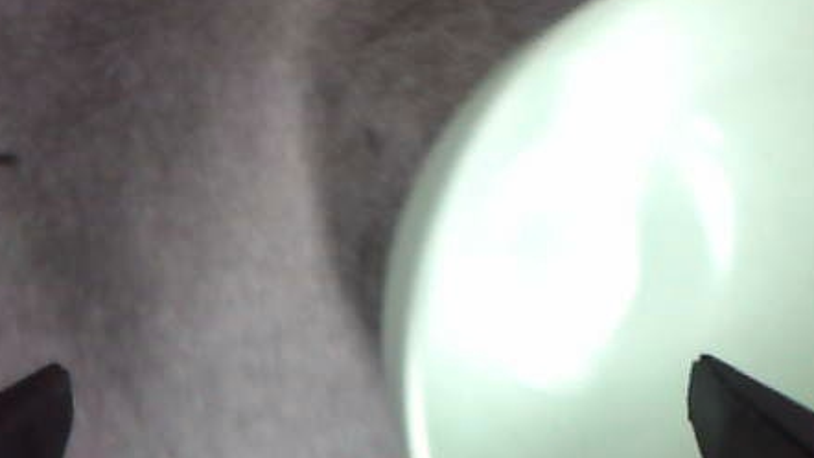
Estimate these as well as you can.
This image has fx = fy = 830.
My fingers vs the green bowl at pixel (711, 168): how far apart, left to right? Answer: 3.2 inches right
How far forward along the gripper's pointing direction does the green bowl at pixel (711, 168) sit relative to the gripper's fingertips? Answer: 3.7 inches
